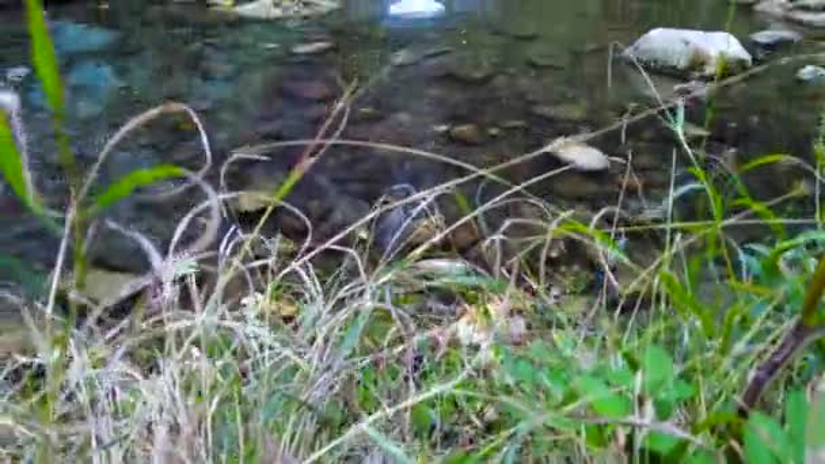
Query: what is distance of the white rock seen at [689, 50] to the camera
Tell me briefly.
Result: Roughly 413 centimetres.
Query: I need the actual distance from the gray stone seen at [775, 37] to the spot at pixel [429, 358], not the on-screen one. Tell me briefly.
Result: They're about 243 centimetres apart.
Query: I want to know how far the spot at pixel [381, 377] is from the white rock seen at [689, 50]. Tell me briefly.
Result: Estimated: 213 centimetres.
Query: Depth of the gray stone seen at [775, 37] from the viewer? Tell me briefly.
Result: The camera is 438 centimetres from the gray stone seen at [775, 37].
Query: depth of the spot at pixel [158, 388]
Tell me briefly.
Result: It's roughly 222 centimetres from the lens.
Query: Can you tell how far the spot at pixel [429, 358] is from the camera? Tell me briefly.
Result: Depth: 233 centimetres.
